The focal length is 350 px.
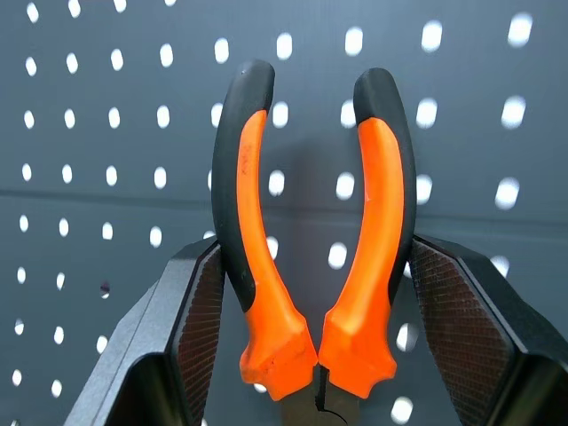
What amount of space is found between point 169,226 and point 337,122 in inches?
3.02

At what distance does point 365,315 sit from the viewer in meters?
0.09

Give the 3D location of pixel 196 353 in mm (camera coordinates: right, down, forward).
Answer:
(-17, 28, 68)

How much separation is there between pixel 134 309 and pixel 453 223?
0.309ft

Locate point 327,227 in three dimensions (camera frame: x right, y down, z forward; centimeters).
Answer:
(1.6, 0.5, 12.1)

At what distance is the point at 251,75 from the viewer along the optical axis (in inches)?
3.59

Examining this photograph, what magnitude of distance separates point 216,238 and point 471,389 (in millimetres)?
65

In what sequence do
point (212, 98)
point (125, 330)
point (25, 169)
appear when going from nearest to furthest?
point (125, 330) < point (212, 98) < point (25, 169)

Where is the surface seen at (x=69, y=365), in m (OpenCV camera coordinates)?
(-0.094, 0.068, 0.153)

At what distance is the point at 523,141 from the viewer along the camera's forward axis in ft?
0.34

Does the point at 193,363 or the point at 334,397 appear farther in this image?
the point at 334,397

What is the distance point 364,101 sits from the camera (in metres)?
0.09

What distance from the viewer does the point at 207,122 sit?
0.13 m

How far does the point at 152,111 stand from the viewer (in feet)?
0.46

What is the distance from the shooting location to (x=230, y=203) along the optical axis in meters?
0.09

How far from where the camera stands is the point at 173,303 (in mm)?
67

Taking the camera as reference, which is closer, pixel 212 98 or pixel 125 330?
pixel 125 330

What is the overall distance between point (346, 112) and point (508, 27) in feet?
0.17

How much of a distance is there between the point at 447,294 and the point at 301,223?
0.189 feet

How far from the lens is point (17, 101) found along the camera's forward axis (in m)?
0.17

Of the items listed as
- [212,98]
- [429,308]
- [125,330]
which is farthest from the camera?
[212,98]

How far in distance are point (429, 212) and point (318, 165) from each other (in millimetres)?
40

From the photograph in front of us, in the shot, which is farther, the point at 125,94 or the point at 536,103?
the point at 125,94
